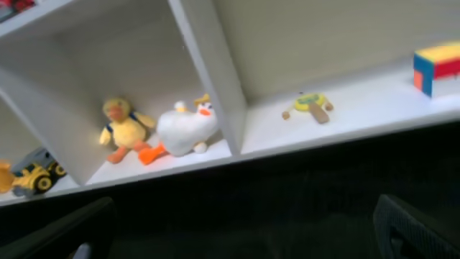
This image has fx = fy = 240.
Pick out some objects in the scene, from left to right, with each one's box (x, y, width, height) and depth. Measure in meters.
yellow toy truck: [12, 147, 54, 51], 0.464 m
yellow plush duck: [100, 98, 56, 65], 0.484 m
white plush goose: [139, 94, 79, 70], 0.374 m
yellow wooden toy: [282, 94, 52, 30], 0.384 m
colorful toy block: [413, 42, 47, 56], 0.301 m

